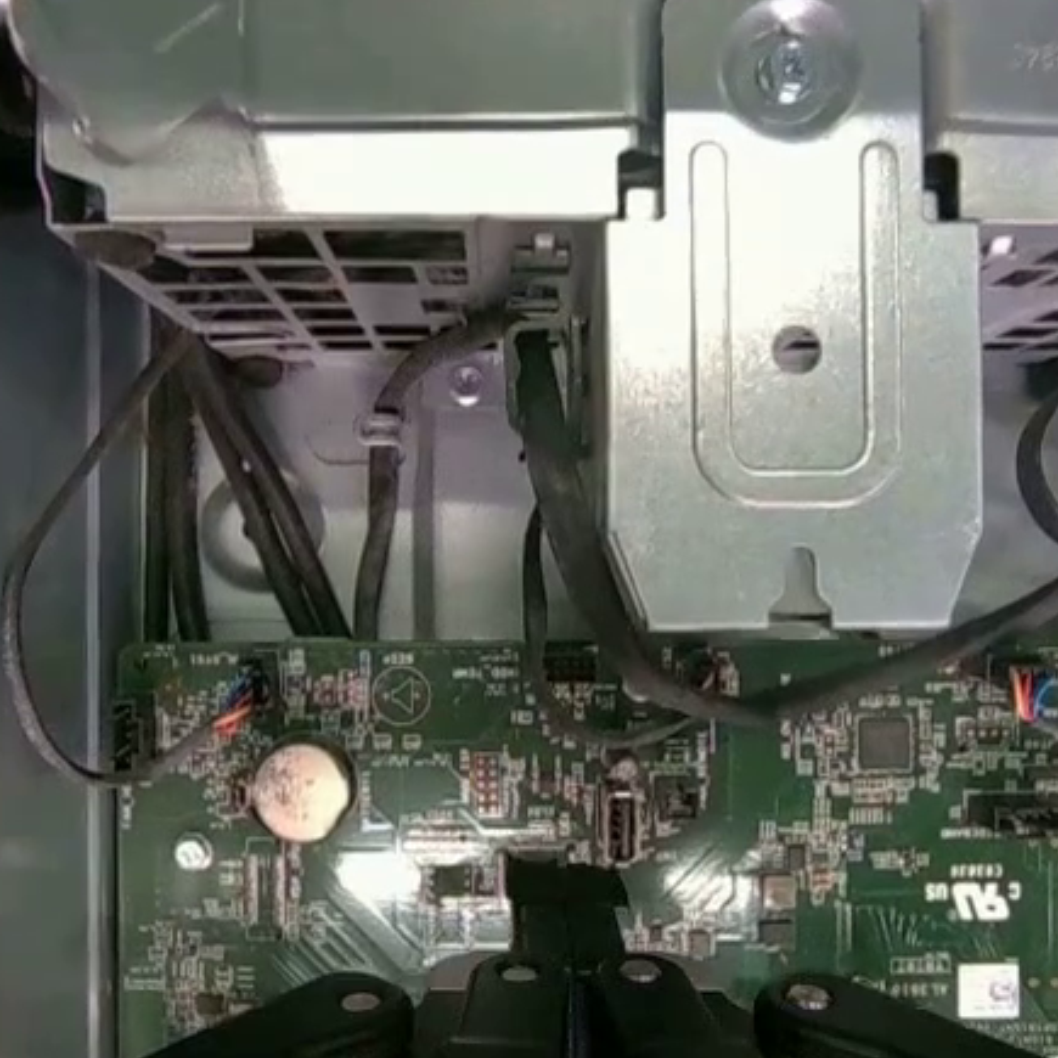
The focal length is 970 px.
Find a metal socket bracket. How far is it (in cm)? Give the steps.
Pixel: (791, 334)
Edges: (607, 291), (977, 285)
Span in the image = √((977 - 607)² + (291 - 285)²) = 370 px
True span ≈ 4.8 cm
Distance = focal length × true span / span in the image = 970 × 4.8 / 370 = 12.6 cm
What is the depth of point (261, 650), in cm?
20.6
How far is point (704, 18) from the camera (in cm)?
12.4
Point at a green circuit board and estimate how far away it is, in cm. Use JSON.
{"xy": [915, 845], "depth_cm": 20.6}
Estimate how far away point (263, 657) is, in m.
0.206
